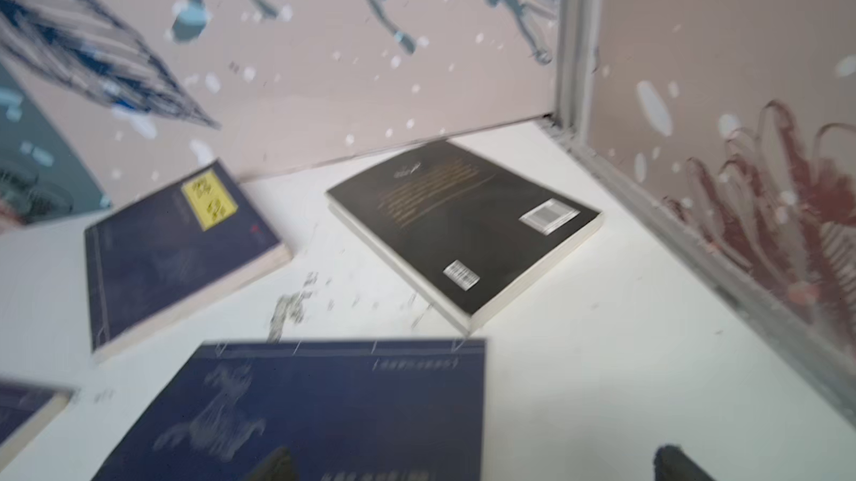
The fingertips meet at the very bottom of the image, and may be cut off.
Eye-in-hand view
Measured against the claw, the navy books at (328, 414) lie left.
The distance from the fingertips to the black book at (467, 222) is 21.3 centimetres.
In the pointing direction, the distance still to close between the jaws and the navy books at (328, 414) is 7.1 centimetres.
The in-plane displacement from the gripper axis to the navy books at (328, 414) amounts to 7.9 centimetres to the left and 6.3 centimetres down.
